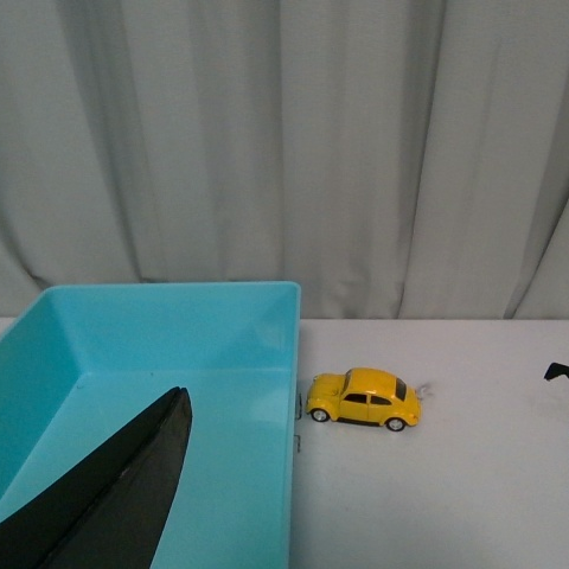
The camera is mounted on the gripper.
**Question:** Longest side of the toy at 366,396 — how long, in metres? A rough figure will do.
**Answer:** Around 0.10 m, longest side.

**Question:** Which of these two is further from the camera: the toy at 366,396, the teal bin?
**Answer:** The teal bin is the more distant one.

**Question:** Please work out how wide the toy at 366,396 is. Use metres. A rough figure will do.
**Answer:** About 0.05 m across.

